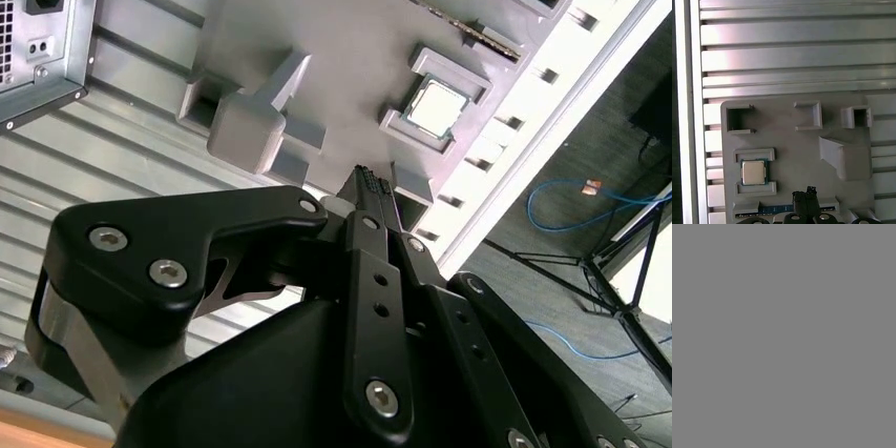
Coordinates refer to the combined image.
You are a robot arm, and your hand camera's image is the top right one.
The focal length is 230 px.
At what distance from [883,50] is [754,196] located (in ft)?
0.97

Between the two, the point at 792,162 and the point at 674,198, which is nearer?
the point at 792,162

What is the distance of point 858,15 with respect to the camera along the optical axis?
35.5cm

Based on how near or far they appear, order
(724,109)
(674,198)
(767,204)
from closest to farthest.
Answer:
(724,109)
(767,204)
(674,198)

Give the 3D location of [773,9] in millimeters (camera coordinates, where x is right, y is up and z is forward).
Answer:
(-17, 159, 352)

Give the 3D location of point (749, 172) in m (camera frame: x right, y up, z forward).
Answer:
(-0.047, -0.083, 0.320)

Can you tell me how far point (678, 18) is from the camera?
1.149 feet

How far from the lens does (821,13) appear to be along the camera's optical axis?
1.156ft

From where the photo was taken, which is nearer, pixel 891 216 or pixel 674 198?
pixel 891 216

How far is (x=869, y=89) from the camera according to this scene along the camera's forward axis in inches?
13.73

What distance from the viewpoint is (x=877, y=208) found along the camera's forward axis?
34.0 cm

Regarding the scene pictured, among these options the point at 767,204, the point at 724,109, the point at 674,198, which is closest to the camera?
the point at 724,109

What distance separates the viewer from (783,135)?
337mm

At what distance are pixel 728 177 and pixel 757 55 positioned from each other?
18.6 centimetres

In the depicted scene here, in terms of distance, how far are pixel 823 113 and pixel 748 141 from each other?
4.66 inches

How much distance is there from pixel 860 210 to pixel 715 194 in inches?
8.48

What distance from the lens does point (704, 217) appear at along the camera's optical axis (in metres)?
0.34

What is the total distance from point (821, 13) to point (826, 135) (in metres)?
0.19

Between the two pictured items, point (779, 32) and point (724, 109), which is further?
point (779, 32)

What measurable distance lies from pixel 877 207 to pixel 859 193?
0.04 metres

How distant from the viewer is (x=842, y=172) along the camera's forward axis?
0.650ft

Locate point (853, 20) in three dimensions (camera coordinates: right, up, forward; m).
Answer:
(0.109, 0.143, 0.353)

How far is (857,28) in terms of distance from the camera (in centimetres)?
35.2
